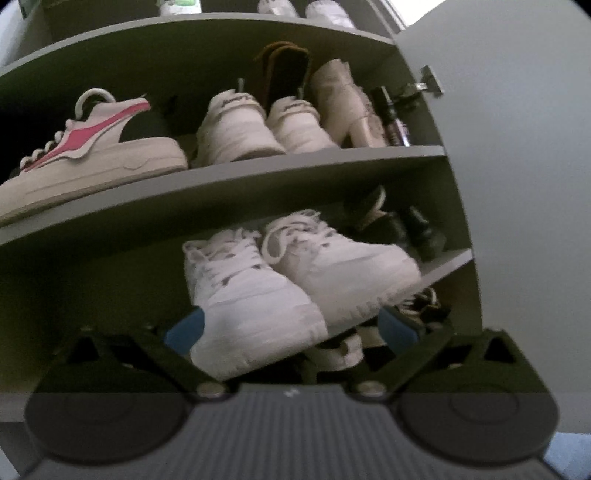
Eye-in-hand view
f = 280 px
Work out how far pixel 160,216 is from the camera's viewpoint. Use centimeters. Round it.
28
Can you tell how far pixel 377,302 is from the camera in centimeters? Round it.
19
Give the depth of pixel 325,62 relative to the camera. Use centimeters. Round it.
38
depth from camera for pixel 225,115
Use centimeters. Round it.
27
Depth estimate for pixel 268,68, please. Use centimeters. Round it.
30
What depth does the camera see pixel 431,308 at in centimeters? Round it.
37
Give me the direct distance from pixel 325,62 to pixel 268,68. Use centimeters. Round it.
15
Say how far pixel 429,305 is from pixel 377,302. Use centimeters. Round it.
25
